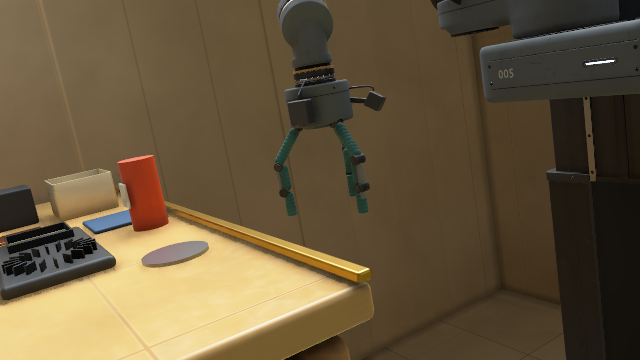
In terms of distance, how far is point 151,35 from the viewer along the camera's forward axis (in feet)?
5.431

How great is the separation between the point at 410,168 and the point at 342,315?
174.8cm

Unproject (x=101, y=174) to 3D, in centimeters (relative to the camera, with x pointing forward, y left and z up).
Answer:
(118.9, 46.9, 1.2)

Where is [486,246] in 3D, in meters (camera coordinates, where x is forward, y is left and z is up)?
(2.500, -0.752, -0.300)

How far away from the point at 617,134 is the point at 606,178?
2.90 inches

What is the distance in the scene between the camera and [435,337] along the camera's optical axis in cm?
222.9

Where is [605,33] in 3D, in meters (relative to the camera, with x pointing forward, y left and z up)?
(0.619, -0.319, 0.164)

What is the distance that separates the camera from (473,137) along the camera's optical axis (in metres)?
2.410

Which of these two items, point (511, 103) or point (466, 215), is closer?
point (511, 103)

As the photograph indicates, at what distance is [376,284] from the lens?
85.66 inches

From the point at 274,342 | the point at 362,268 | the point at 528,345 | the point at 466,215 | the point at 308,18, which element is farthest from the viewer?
the point at 466,215

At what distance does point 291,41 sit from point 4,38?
1.021 metres

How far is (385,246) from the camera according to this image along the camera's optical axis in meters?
2.188

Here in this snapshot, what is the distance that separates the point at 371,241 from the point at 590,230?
4.139 feet

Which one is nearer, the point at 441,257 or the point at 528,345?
the point at 528,345

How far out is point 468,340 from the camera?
85.11 inches

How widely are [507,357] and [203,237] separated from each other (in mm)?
1553

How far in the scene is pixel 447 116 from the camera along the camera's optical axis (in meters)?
2.320

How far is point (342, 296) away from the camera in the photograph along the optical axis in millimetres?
526

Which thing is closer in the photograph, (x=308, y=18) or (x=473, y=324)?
(x=308, y=18)

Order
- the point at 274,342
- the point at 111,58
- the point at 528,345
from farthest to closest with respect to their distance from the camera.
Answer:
1. the point at 528,345
2. the point at 111,58
3. the point at 274,342

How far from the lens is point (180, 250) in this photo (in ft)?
2.475

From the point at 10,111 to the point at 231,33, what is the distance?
0.688 meters
